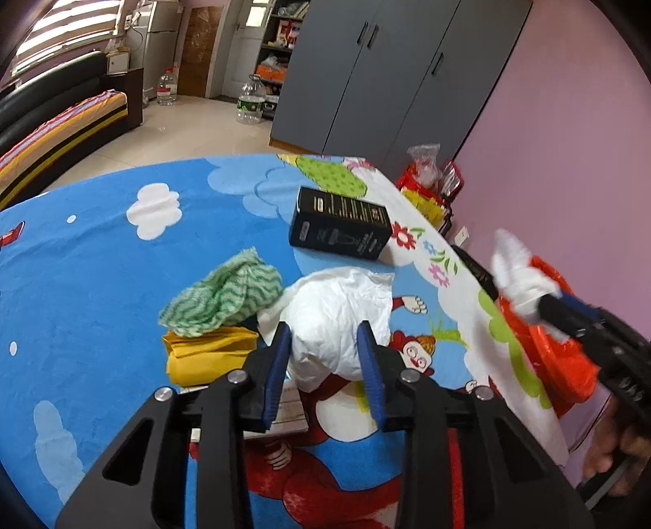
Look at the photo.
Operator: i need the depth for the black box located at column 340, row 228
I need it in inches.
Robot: 8.0 inches
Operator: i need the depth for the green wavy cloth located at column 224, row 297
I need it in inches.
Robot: 5.2 inches
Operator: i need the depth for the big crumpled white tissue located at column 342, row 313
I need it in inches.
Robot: 4.8 inches
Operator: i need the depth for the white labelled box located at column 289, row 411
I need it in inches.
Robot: 4.6 inches
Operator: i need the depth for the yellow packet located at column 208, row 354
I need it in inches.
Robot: 4.5 inches
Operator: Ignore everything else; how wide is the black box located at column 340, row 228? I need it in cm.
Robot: 5.3 centimeters
